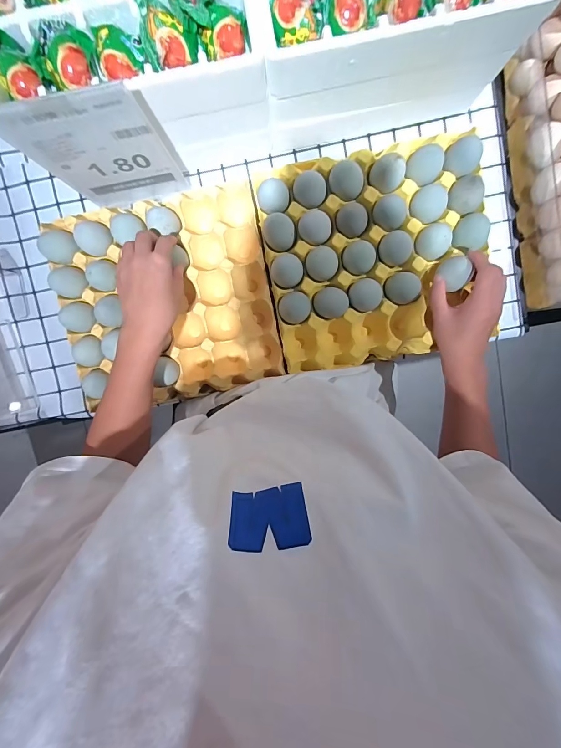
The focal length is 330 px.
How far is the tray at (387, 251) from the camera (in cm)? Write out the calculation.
Edge pixels: (266, 268), (489, 231)
Real size ≈ 31.0 cm
Size in the image = √((489 − 266)² + (268 − 231)²) = 226 px
Depth = focal length × real size / size in the image = 330 × 31.0 / 226 = 45.3 cm
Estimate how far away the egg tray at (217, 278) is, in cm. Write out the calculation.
Edge pixels: (59, 320), (267, 278)
Real size ≈ 30.2 cm
Size in the image = √((267 − 59)² + (320 − 278)²) = 212 px
Depth = focal length × real size / size in the image = 330 × 30.2 / 212 = 47.0 cm
